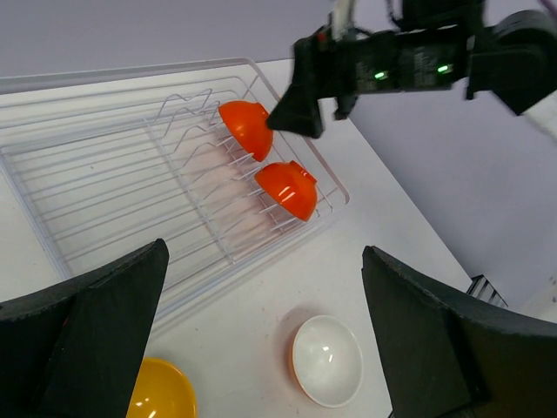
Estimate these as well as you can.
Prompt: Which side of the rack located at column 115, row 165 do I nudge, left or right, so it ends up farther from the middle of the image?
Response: Right.

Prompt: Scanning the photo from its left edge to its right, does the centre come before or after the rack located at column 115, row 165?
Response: After.

